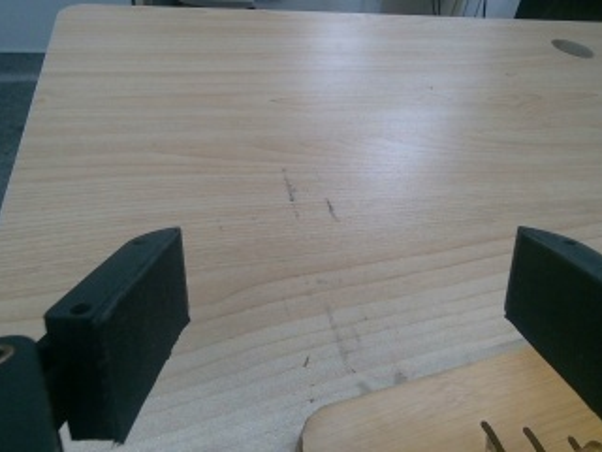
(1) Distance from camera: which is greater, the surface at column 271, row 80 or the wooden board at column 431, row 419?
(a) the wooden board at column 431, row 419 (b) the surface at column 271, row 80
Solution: (b) the surface at column 271, row 80
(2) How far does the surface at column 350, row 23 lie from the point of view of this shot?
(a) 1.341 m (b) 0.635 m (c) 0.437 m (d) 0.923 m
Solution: (c) 0.437 m
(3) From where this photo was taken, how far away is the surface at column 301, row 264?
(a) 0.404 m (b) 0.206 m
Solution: (b) 0.206 m
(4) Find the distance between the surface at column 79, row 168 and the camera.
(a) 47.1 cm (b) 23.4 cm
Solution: (b) 23.4 cm
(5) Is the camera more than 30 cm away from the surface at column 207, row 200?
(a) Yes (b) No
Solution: (b) No
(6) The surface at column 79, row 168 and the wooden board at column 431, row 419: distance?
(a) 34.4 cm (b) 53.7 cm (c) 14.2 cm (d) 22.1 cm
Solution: (d) 22.1 cm
